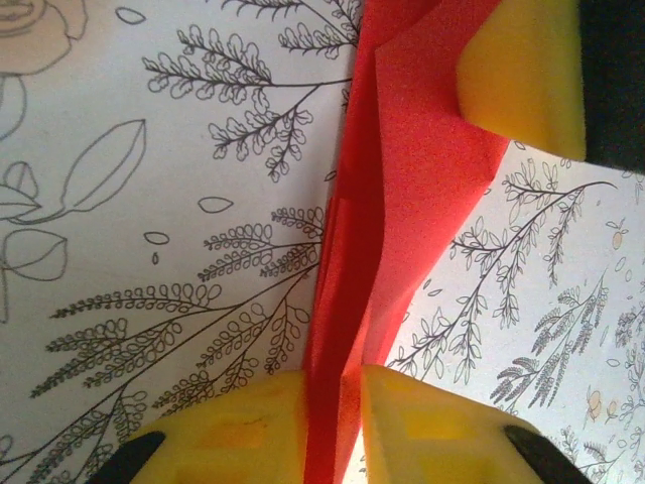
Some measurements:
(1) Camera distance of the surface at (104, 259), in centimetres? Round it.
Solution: 7
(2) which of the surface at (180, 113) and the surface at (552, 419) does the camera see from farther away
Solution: surface at (552, 419)
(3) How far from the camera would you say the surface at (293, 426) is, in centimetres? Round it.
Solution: 7
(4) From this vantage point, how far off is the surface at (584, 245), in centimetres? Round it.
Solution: 16
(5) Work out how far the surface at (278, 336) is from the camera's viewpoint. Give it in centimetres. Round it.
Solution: 9
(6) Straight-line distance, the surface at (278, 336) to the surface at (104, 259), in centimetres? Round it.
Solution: 4
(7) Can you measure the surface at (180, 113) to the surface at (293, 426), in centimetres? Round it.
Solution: 6
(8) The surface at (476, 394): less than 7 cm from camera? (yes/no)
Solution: no
